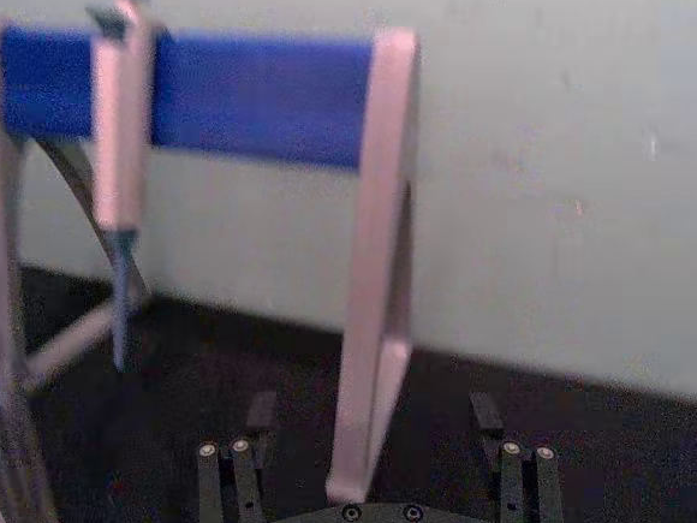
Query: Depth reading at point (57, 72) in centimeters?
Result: Roughly 30.0 centimeters from the viewpoint.
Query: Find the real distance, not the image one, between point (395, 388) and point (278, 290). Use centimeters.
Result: My estimate is 16.1 centimeters.
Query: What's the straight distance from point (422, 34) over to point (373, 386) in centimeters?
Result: About 24.4 centimeters.
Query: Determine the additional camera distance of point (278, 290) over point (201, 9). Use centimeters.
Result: That's about 10.6 centimeters.
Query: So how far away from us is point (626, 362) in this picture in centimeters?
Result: Close to 39.9 centimeters.
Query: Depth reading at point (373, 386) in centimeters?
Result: It's about 28.1 centimeters away.
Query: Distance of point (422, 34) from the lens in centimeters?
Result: Looks like 33.3 centimeters.
